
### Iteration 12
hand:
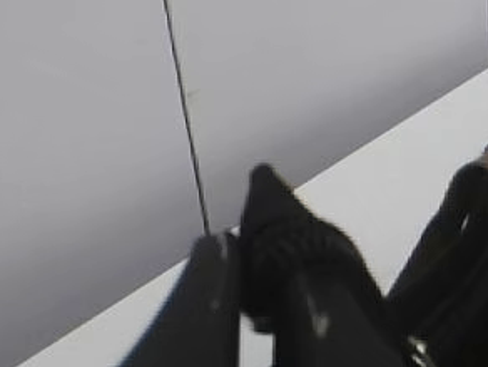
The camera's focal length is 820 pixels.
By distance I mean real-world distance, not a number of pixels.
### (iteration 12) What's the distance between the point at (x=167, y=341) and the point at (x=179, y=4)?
20.4 inches

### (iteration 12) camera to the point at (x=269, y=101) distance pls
26.6 inches


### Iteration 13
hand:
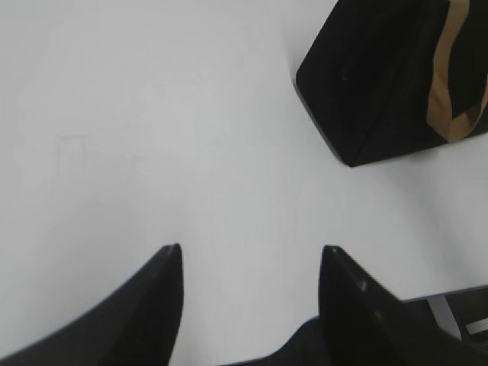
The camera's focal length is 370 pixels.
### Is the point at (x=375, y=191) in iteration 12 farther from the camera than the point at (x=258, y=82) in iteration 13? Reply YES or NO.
YES

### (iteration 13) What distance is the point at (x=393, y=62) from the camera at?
11.9 inches


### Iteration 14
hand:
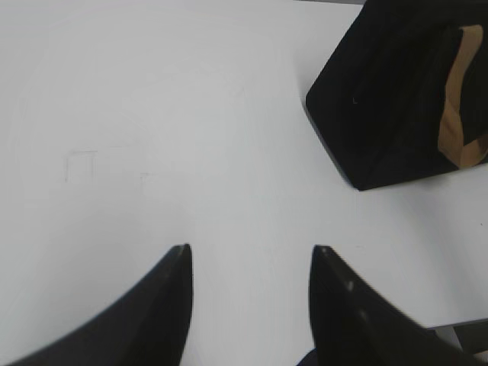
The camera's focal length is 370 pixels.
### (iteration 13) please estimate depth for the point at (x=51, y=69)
17.7 inches


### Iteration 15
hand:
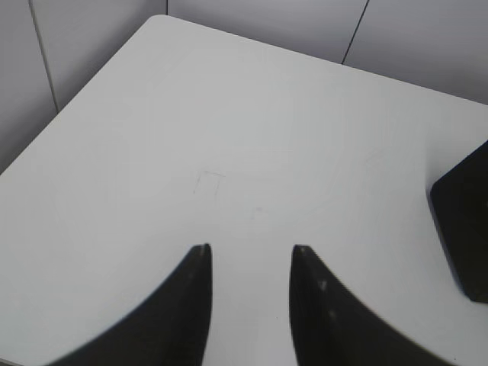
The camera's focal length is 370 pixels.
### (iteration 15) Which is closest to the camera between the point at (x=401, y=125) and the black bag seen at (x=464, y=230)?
The black bag seen at (x=464, y=230)

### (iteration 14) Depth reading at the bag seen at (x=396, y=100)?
12.4 inches

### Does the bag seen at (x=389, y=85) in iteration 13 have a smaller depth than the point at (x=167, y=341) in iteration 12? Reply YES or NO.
NO

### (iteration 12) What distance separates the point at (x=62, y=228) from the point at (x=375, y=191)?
8.8 inches

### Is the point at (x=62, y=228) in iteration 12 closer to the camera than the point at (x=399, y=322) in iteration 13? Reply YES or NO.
NO

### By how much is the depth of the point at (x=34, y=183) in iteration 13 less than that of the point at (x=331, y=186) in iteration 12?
9.6 inches

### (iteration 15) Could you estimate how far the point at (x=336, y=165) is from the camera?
18.9 inches

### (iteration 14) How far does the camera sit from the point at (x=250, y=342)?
12.0 inches

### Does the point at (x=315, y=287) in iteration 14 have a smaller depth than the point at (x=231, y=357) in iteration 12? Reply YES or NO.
NO

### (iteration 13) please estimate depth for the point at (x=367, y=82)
13.3 inches

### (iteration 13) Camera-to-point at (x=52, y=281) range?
12.2 inches

